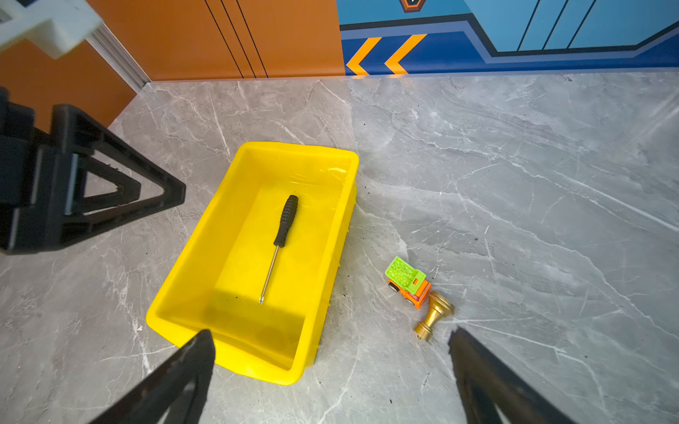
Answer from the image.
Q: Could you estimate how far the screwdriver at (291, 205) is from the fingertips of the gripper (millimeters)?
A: 269mm
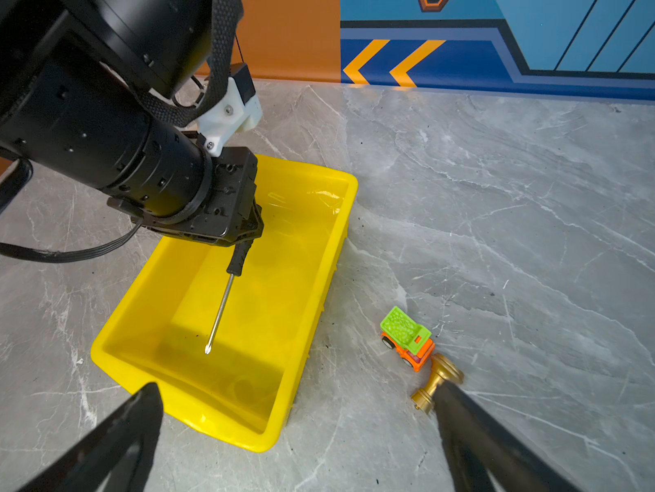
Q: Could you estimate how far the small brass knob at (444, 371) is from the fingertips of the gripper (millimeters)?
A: 193mm
